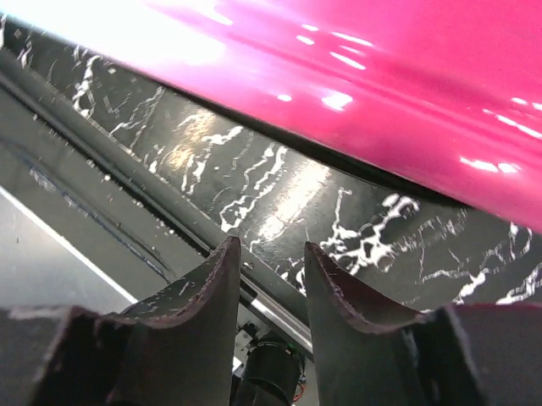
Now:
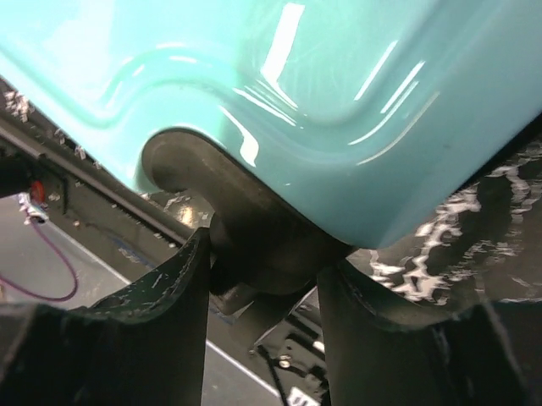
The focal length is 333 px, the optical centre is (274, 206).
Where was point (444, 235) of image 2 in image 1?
[405, 208]
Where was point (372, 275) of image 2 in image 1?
[331, 237]
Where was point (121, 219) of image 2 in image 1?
[41, 135]
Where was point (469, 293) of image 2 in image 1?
[411, 263]
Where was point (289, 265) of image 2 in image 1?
moved
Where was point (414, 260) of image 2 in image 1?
[374, 227]
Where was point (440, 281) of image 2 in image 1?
[391, 250]
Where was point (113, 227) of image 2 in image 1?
[26, 144]
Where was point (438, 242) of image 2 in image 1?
[398, 213]
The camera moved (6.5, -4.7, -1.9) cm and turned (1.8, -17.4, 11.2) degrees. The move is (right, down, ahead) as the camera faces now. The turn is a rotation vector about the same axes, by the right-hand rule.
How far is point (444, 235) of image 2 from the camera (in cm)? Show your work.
In image 1: (405, 208)
Lens distortion: small
With the camera's turn undone = (405, 208) rotated by (-1.8, 17.4, -11.2) degrees = (540, 178)
Shift in x = 540 - 444 = 96 px
Pixels from centre = 540 - 274 = 266 px
Depth = (focal length × move right - pixels from centre × move ahead) / shift = (333 × 6.5 - 266 × (-1.9)) / 96 = (2164.5 - (-505.4)) / 96 = 2669.9 / 96 = 27.8 cm
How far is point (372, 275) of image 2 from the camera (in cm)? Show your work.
In image 1: (331, 237)
Lens distortion: small
With the camera's turn undone = (331, 237) rotated by (-1.8, 17.4, -11.2) degrees = (451, 228)
Shift in x = 451 - 372 = 79 px
Pixels from centre = 451 - 274 = 177 px
Depth = (focal length × move right - pixels from centre × move ahead) / shift = (333 × 6.5 - 177 × (-1.9)) / 79 = (2164.5 - (-336.3)) / 79 = 2500.8 / 79 = 31.7 cm
